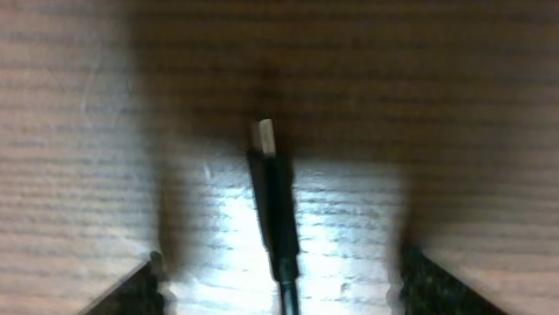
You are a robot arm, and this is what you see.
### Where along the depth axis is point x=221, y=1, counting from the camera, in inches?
It's about 2.8 inches away.

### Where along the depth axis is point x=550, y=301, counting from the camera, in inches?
It's about 3.9 inches away.

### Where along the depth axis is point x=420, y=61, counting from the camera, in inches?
It's about 2.9 inches away.

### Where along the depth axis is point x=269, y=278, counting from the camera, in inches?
It's about 3.9 inches away.

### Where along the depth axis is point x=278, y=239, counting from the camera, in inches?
It's about 3.5 inches away.

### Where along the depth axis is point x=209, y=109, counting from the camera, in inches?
It's about 3.1 inches away.

